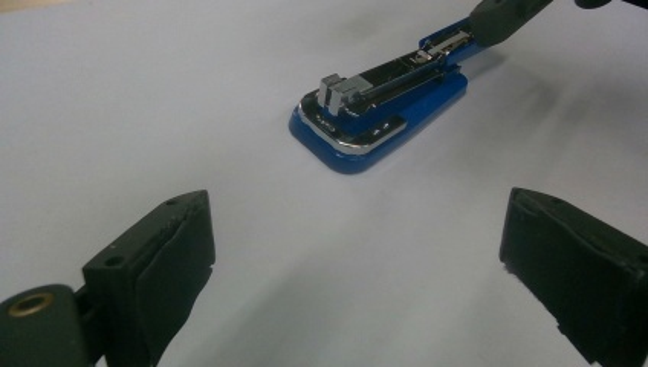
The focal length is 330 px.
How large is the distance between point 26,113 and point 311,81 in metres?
0.17

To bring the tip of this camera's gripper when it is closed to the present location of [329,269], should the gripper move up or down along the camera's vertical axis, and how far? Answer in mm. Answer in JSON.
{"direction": "down", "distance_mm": 32}

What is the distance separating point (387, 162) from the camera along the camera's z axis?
19.5cm

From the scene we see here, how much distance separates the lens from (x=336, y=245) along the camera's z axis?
0.520ft

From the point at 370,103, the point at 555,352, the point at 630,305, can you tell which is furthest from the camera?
the point at 370,103

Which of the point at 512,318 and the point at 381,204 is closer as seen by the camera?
the point at 512,318

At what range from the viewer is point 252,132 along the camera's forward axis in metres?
0.20

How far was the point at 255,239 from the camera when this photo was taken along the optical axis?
0.16 m

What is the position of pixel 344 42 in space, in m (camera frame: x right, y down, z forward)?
(0.017, -0.118, 0.276)

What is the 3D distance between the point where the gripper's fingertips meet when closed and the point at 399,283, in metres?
0.06

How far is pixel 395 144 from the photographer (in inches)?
7.79

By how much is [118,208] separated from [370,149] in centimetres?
13.1

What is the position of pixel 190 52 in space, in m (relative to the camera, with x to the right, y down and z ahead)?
(-0.099, -0.096, 0.243)

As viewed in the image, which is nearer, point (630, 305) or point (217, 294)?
point (630, 305)

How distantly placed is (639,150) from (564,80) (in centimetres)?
8.2

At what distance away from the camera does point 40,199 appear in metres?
0.16

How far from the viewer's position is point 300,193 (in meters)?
0.17

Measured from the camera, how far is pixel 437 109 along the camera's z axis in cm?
22.0

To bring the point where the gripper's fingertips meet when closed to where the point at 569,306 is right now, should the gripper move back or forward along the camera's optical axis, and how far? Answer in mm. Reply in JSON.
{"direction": "back", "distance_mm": 47}

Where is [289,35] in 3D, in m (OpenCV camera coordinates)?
(-0.029, -0.122, 0.272)

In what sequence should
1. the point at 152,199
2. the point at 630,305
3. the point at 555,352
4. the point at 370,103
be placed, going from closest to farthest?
the point at 630,305, the point at 555,352, the point at 152,199, the point at 370,103

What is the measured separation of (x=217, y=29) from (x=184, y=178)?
0.505ft

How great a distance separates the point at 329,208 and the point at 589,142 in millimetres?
194

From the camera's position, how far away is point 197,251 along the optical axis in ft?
0.27

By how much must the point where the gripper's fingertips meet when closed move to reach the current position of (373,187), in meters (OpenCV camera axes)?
(0.018, -0.005, 0.069)

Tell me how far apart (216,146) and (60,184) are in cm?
7.7

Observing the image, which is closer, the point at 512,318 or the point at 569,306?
the point at 569,306
